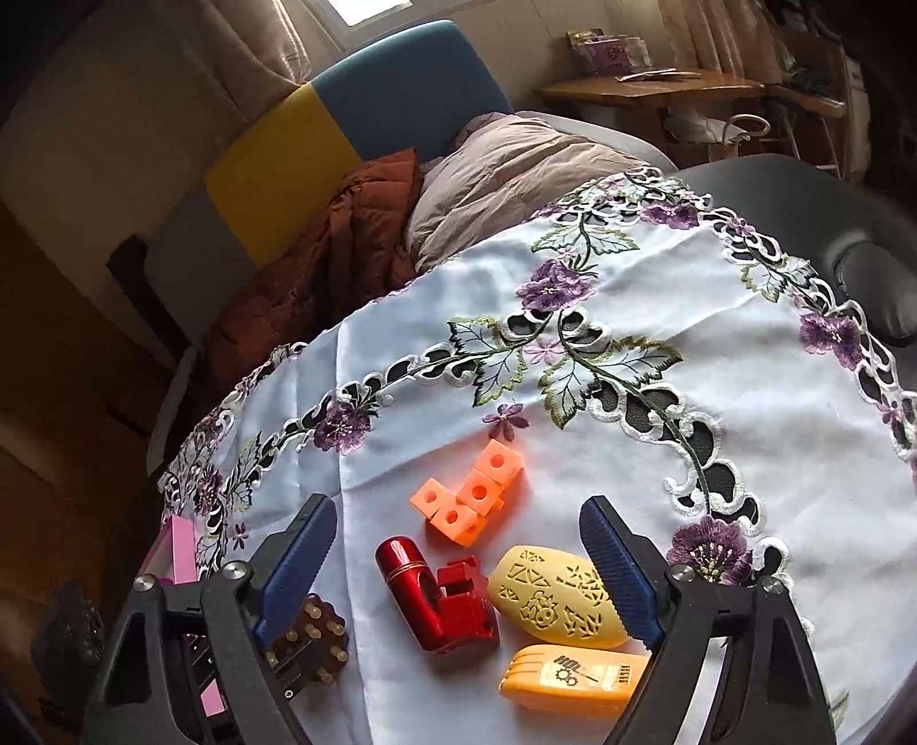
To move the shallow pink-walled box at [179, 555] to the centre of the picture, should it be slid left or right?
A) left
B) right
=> B)
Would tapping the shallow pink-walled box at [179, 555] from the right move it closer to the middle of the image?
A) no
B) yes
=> A)
